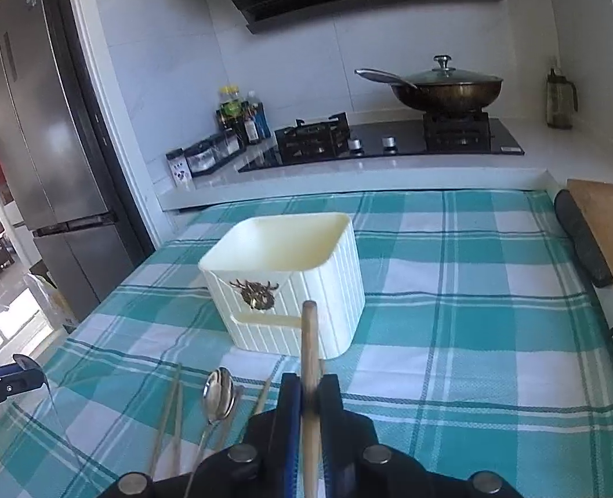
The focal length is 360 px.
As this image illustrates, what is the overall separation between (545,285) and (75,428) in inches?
26.41

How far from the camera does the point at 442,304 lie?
428 millimetres

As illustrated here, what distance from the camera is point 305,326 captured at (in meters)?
0.141

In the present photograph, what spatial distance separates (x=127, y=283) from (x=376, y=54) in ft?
3.535

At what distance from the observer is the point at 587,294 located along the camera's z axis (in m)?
0.355

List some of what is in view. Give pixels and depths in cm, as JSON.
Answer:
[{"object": "lidded wok", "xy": [447, 88], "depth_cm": 75.9}, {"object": "holder", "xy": [290, 282], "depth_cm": 34.8}]

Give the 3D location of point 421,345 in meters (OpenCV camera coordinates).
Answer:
(0.131, 0.108, 0.380)

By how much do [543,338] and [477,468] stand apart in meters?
0.180

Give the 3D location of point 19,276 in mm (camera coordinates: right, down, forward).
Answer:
(-4204, 267, 3969)

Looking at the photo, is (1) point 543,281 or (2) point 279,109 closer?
(1) point 543,281

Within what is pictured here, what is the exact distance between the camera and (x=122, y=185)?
0.953 meters

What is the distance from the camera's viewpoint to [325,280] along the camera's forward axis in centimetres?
34.7

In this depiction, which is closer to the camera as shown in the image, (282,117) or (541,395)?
(541,395)

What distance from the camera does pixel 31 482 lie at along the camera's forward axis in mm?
282

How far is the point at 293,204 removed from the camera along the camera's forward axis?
0.821 meters

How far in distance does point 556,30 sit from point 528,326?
1.121 metres

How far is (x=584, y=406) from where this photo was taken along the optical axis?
0.242 meters

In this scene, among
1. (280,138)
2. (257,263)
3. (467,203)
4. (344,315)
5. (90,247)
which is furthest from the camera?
(90,247)
